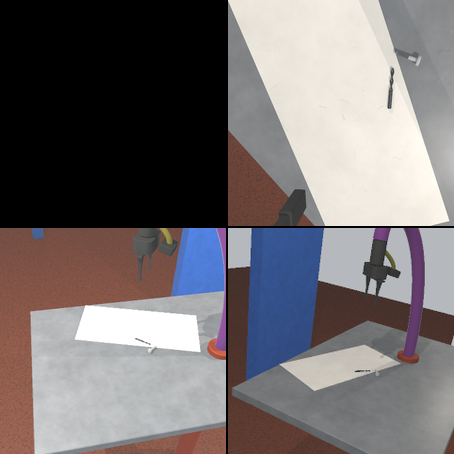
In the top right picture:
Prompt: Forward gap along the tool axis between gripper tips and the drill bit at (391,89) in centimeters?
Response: 26.2 cm.

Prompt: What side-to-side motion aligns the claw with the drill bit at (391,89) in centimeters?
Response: Right by 0.7 cm.

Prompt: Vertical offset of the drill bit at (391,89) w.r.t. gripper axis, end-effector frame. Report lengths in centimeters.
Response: Up by 1.2 cm.

